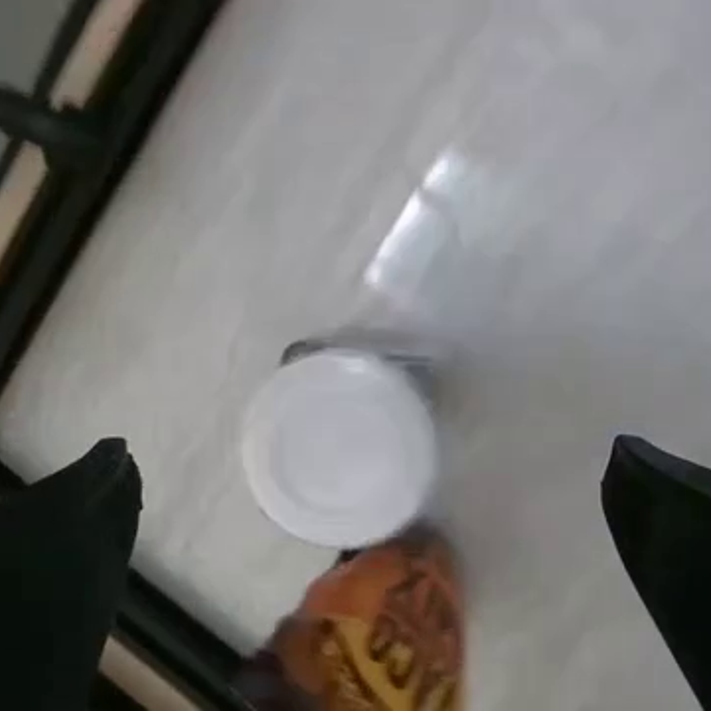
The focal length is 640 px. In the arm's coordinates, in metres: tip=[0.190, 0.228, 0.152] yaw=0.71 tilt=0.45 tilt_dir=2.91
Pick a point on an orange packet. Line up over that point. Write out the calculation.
Orange packet: pixel (364, 632)
Going straight down, the gripper lands at: (402, 449)
Error right in the picture ≈ -0.015 m
Error up in the picture ≈ -0.056 m
Picture right, in the arm's axes = (cos(yaw), sin(yaw)) = (cos(0.71), sin(0.71)) = (0.758, 0.652)
Picture up, in the arm's axes = (-sin(yaw), cos(yaw)) = (-0.652, 0.758)
Move = error right × picture right + error up × picture up = -0.015 × (0.758, 0.652) + (-0.056) × (-0.652, 0.758) = (0.025, -0.052) m
Goal = tip + move = (0.190, 0.228) + (0.025, -0.052) = (0.215, 0.176) m
Length of the move = √(0.025² + (-0.052)²) = 0.058 m
Already lined up (within 0.02 m)? 0.058 ≥ 0.02, so no
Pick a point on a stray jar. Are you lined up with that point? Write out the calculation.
Stray jar: pixel (338, 445)
Going straight down, the gripper lands at: (402, 449)
Error right in the picture ≈ -0.014 m
Error up in the picture ≈ 0.001 m
Picture right, in the arm's axes = (cos(yaw), sin(yaw)) = (cos(0.71), sin(0.71)) = (0.758, 0.652)
Picture up, in the arm's axes = (-sin(yaw), cos(yaw)) = (-0.652, 0.758)
Move = error right × picture right + error up × picture up = -0.014 × (0.758, 0.652) + 0.001 × (-0.652, 0.758) = (-0.011, -0.008) m
Goal = tip + move = (0.190, 0.228) + (-0.011, -0.008) = (0.179, 0.220) m
Length of the move = √((-0.011)² + (-0.008)²) = 0.014 m
Lined up (within 0.02 m)? 0.014 < 0.02, so yes
